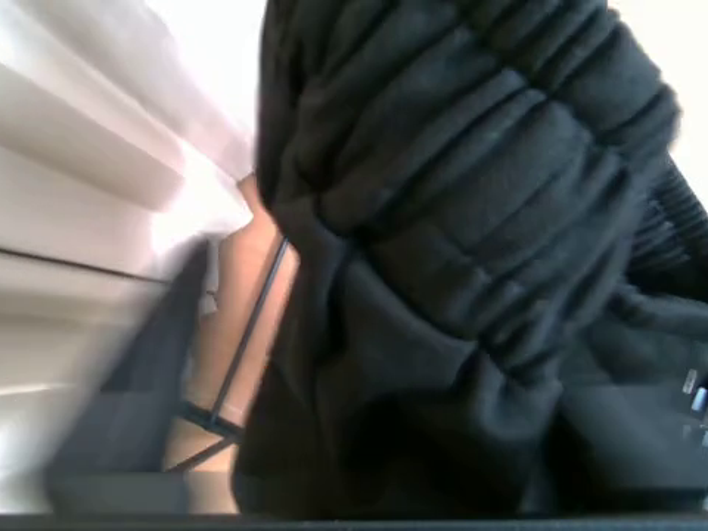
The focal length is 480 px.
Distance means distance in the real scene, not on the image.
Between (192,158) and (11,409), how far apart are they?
2.023ft

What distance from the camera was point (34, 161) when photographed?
70.1cm

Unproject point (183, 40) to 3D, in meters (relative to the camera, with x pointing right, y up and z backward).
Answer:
(-0.305, 0.403, -0.834)

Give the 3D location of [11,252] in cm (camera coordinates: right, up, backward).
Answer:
(-49.2, 1.8, -64.3)

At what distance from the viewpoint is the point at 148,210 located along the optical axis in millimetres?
1020

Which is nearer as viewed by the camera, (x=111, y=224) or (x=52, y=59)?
(x=52, y=59)

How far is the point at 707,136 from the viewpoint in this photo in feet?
4.138

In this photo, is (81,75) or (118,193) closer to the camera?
(81,75)

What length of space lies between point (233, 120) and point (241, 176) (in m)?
0.236

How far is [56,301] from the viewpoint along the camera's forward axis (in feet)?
2.619

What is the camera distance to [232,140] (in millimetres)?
1178

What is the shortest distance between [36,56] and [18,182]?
17.9 centimetres

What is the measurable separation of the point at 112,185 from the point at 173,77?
0.773ft

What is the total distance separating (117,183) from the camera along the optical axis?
34.76 inches

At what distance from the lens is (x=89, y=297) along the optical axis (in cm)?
85.4

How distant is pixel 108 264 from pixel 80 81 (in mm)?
323

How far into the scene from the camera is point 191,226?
1208mm

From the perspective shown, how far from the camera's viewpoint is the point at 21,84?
0.584 meters

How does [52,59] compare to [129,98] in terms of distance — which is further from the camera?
[129,98]

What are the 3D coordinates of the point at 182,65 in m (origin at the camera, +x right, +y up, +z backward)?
(-0.323, 0.376, -0.876)

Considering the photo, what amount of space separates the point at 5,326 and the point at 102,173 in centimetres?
30.7
